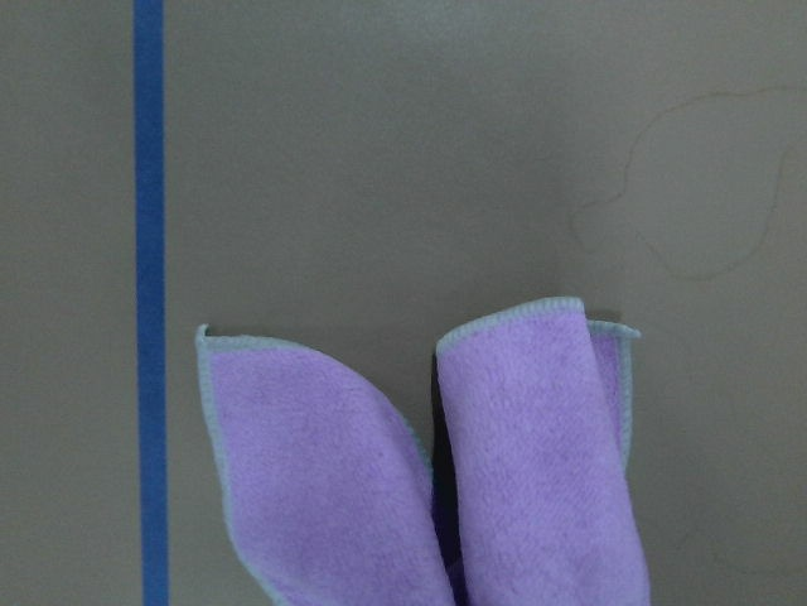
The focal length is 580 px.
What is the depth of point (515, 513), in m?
0.173
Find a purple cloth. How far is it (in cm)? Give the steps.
Location: (323, 472)
Edges: (222, 485), (418, 448)
Apparent size = √((418 - 222)² + (485 - 448)²) = 199 px
True size ≈ 7.3 cm
Distance from the camera = focal length · true size / apparent size = 580 · 7.3 / 199 = 21.3 cm
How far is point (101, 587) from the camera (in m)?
0.226
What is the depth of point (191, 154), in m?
0.206
